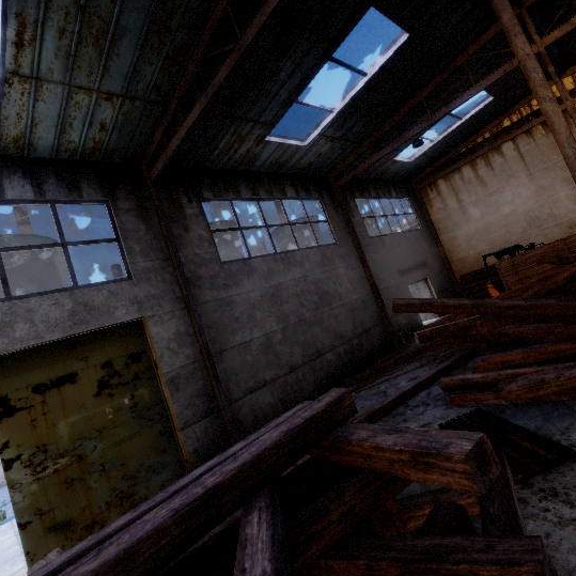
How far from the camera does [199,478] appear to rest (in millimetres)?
2593

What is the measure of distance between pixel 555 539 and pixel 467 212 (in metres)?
18.1

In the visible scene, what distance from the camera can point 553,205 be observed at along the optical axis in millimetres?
15533

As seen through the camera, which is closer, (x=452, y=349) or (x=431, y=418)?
(x=431, y=418)

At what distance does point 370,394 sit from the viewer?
936 centimetres

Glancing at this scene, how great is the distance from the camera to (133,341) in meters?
8.07

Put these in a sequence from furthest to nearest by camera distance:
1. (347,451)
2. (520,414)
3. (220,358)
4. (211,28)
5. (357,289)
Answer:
(357,289), (220,358), (211,28), (520,414), (347,451)

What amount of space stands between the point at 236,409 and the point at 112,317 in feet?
12.2

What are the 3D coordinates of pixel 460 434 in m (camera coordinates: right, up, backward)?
(1.05, -0.89, -2.08)

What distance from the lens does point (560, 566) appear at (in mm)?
2868

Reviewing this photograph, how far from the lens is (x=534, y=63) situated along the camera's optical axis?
9.71 feet

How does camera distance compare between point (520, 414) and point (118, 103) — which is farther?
point (118, 103)

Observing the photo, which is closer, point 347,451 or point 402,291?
point 347,451

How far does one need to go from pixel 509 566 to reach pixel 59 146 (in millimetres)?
9622

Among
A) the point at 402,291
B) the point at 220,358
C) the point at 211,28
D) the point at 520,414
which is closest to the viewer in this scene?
the point at 520,414

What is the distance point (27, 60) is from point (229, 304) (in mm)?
6366

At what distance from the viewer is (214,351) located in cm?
899

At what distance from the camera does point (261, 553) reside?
181cm

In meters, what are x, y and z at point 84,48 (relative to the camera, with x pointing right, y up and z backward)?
(-3.46, 4.11, -5.85)

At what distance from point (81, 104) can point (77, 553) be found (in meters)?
7.54

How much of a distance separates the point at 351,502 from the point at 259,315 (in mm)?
7890

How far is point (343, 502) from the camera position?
2427 millimetres

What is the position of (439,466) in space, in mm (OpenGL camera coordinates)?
(895, -1043, -2015)
